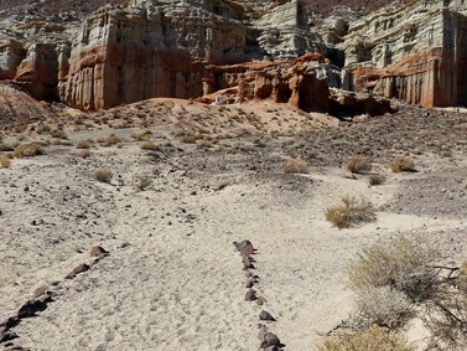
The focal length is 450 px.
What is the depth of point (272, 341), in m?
5.842
